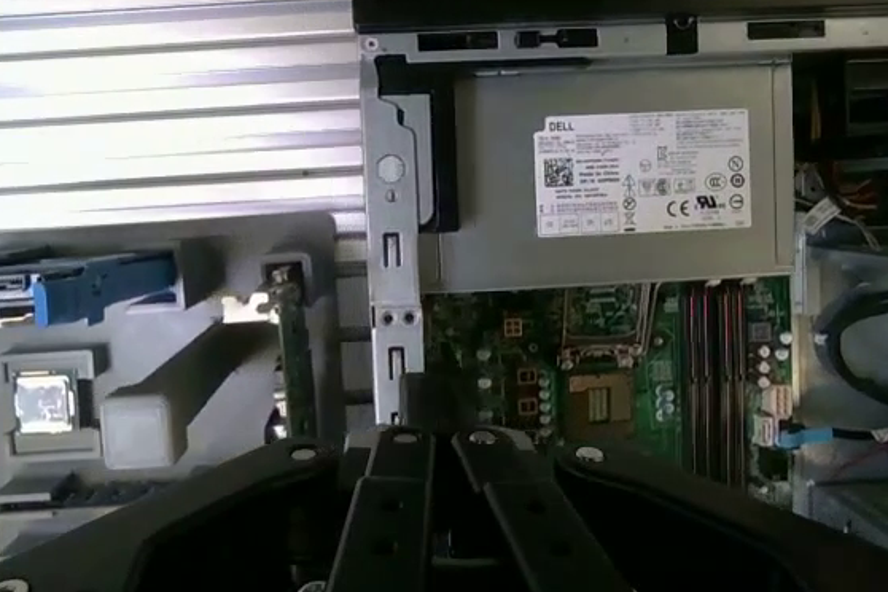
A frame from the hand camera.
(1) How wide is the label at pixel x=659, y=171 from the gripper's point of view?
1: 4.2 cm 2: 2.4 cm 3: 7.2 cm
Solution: 1
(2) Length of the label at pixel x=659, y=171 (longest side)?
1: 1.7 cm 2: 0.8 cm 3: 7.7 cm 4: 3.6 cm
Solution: 3
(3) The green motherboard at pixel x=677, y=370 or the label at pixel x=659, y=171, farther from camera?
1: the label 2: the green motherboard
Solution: 2
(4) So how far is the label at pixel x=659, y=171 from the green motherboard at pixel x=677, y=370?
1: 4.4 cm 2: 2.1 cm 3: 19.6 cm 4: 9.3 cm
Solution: 3
